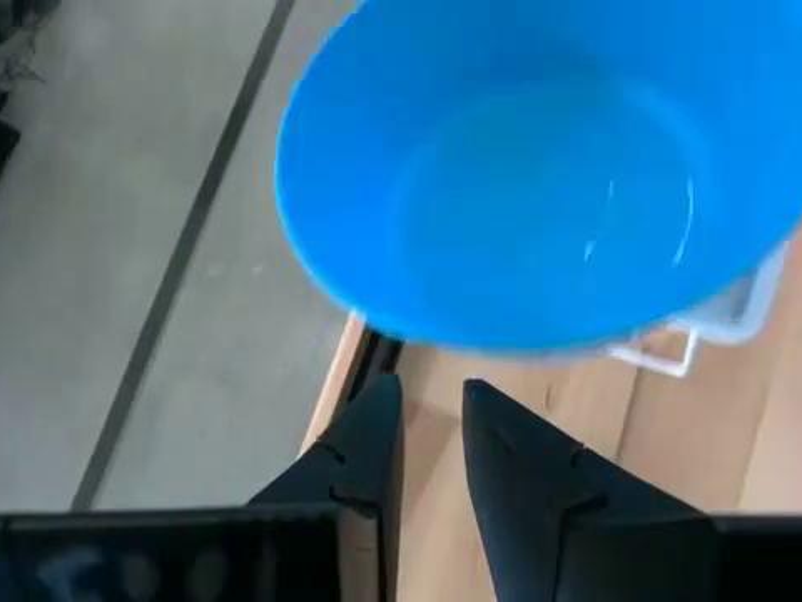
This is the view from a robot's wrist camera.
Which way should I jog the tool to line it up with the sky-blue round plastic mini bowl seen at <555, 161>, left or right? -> right
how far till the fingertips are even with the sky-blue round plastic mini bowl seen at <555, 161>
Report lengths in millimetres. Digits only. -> 66
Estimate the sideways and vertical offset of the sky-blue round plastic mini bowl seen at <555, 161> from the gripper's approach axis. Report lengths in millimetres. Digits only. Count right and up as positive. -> [39, 41]
